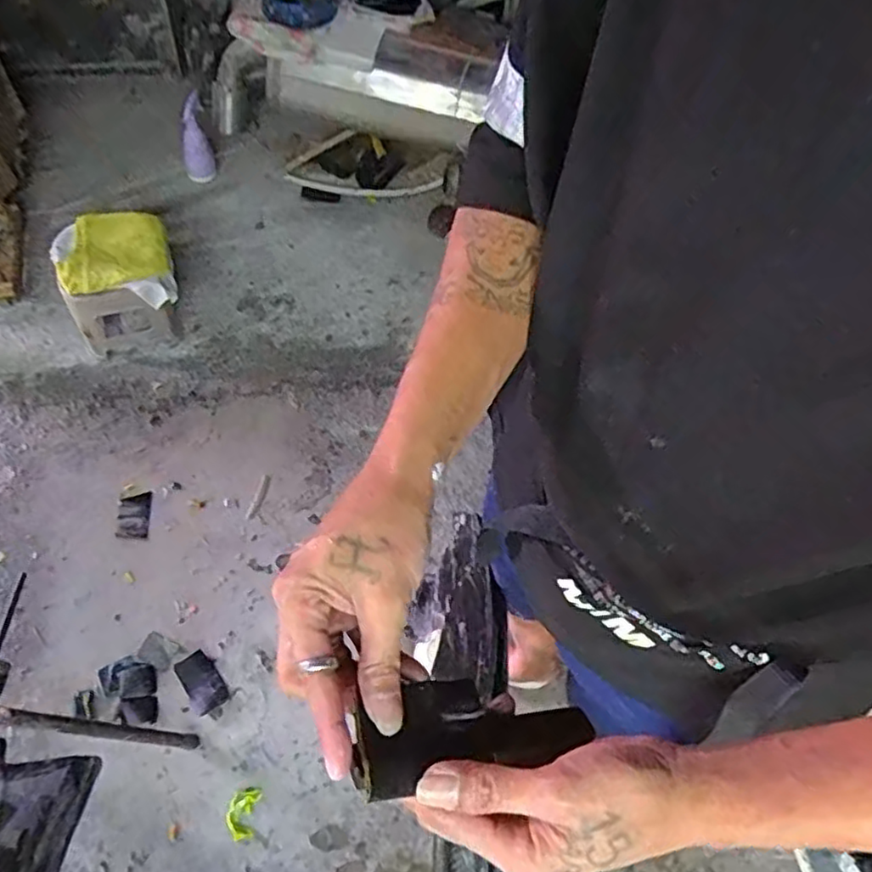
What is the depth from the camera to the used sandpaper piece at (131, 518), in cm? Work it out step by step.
Edges: (141, 492), (141, 540)
Real size parallel to the image plane ≈ 10.6 cm
Size in the image = 540 - 492 = 48 px
Focal length ≈ 660 px
Depth = focal length * real size / size in the image = 660 * 10.6 / 48 = 145.8 cm
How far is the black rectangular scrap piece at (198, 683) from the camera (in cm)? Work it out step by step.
Edges: (188, 655), (218, 711)
Real size parallel to the image plane ≈ 12.8 cm
Size in the image = sqrt((218 - 188)^2 + (711 - 655)^2) = 64 px
Depth = focal length * real size / size in the image = 660 * 12.8 / 64 = 132.0 cm
